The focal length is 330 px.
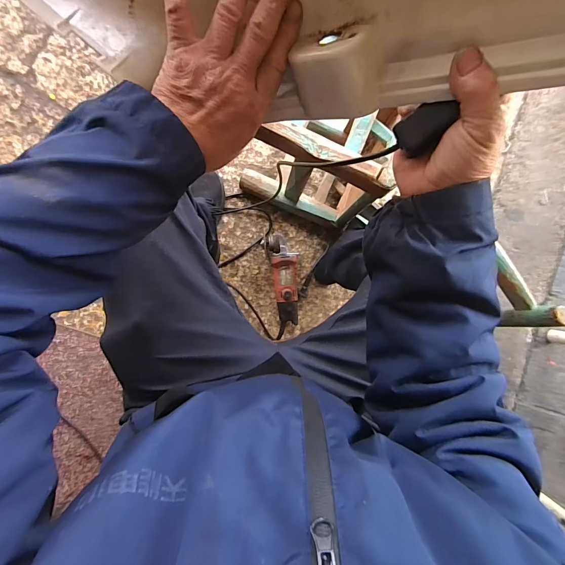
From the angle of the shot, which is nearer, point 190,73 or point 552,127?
point 190,73

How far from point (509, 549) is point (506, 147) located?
118.0cm

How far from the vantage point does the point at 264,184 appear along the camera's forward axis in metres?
0.880

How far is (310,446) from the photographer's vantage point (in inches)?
7.70

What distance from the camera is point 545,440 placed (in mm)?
966

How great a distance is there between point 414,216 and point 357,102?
0.340 ft

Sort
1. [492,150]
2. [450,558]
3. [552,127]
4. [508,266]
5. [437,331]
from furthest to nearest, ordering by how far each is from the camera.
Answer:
[552,127], [508,266], [437,331], [492,150], [450,558]

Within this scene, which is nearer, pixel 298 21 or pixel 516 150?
pixel 298 21

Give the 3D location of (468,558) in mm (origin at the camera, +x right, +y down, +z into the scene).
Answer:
(102, 152, 180)

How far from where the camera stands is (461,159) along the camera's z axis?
0.246 metres

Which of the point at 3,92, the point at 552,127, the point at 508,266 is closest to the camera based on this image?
the point at 508,266

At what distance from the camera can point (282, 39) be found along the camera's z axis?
0.257 metres

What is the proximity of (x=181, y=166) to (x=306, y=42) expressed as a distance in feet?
0.477

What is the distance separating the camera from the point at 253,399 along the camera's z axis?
0.226 m

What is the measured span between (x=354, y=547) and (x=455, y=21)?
12.98 inches

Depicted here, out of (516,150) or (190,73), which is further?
(516,150)

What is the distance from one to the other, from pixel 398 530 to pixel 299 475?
0.054 metres

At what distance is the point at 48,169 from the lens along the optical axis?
20.5 centimetres

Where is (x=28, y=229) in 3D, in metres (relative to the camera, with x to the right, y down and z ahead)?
(-0.156, -0.033, 0.201)

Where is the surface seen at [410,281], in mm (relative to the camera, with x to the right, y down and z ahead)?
(108, -1, 274)

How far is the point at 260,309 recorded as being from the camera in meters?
0.939

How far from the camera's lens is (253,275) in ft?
3.077

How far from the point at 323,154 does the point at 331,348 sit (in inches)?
12.90
